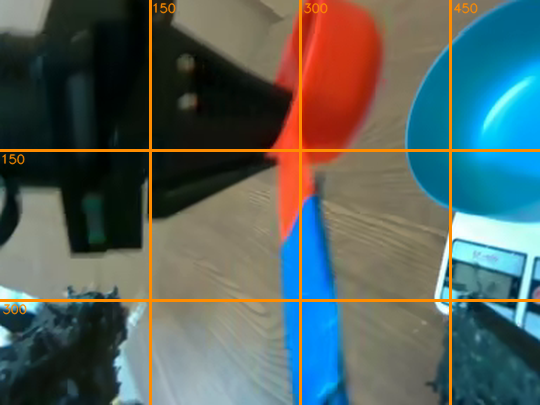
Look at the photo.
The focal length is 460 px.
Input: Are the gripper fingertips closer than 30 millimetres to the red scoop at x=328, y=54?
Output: Nope
